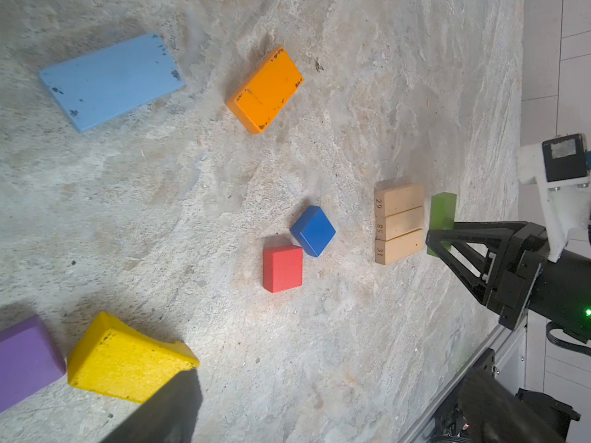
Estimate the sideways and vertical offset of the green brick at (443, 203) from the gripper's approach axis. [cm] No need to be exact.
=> 12 cm right; 5 cm down
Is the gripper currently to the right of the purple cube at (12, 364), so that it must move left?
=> Yes
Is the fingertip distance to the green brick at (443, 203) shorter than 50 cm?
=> Yes
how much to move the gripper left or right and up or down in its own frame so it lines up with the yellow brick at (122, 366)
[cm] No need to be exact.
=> 11 cm left; 6 cm down
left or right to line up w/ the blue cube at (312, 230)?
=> Left
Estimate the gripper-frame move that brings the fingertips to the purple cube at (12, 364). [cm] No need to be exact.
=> 15 cm left; 4 cm down; 4 cm forward
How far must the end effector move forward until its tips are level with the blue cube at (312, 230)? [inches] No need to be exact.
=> Roughly 6 in
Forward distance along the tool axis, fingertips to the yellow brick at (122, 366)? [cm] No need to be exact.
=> Roughly 5 cm
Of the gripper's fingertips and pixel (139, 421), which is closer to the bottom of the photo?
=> Pixel (139, 421)
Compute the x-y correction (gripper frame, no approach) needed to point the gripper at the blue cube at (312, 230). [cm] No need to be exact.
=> 1 cm left; 4 cm down
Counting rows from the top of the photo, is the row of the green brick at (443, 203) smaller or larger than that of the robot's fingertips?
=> Smaller
